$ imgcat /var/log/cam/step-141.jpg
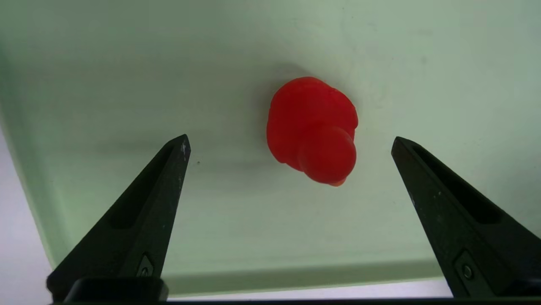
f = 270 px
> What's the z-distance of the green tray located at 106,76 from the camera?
13.6 cm
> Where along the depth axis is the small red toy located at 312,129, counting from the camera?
12.3 cm
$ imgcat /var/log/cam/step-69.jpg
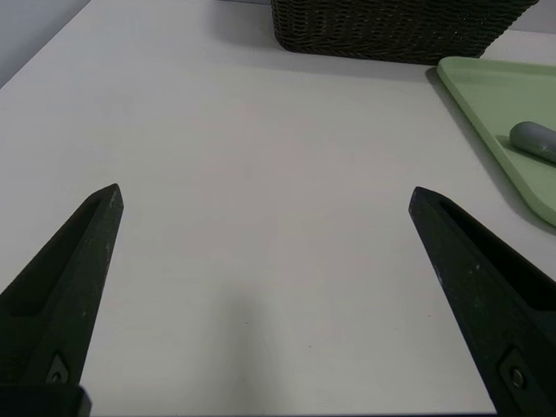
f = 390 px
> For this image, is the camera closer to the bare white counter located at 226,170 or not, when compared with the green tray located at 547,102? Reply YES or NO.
YES
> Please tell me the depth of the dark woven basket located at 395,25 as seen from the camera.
41.6 cm
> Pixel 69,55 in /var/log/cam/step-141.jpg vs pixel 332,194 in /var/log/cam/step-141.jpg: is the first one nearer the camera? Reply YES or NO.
YES
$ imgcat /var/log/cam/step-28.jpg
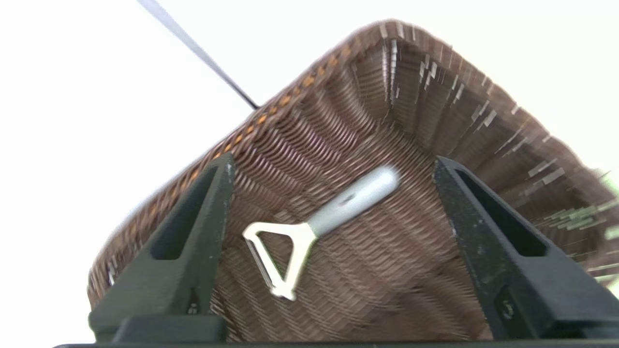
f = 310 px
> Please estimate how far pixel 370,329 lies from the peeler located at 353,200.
10.6 cm
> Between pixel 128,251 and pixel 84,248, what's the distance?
3.9 cm
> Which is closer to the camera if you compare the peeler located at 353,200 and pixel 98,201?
Pixel 98,201
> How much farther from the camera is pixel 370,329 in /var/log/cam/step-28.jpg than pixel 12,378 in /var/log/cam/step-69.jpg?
19.4 cm
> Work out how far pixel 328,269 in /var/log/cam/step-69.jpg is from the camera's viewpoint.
22.7 cm
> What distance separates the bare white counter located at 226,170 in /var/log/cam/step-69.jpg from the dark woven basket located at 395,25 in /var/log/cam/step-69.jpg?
26.5 cm
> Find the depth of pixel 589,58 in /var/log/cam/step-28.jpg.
27.0 cm
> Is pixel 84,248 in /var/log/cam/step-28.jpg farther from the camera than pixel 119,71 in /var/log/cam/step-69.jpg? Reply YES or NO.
NO
